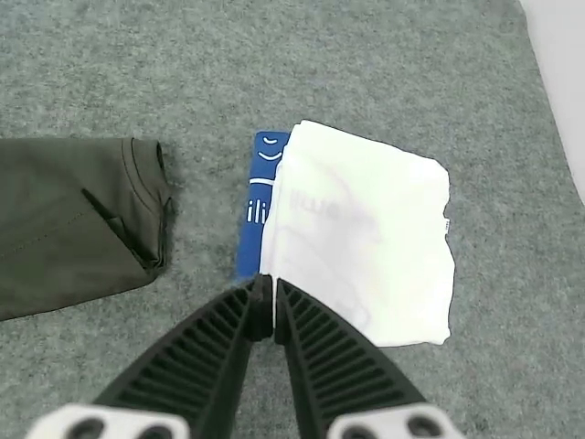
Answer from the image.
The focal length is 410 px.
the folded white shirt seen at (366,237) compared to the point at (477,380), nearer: The folded white shirt seen at (366,237)
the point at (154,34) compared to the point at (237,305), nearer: The point at (237,305)
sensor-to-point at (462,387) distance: 0.369 m
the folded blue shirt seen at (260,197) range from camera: 0.339 m
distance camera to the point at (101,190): 0.325 m
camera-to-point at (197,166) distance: 0.358 m
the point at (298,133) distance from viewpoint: 0.339 m
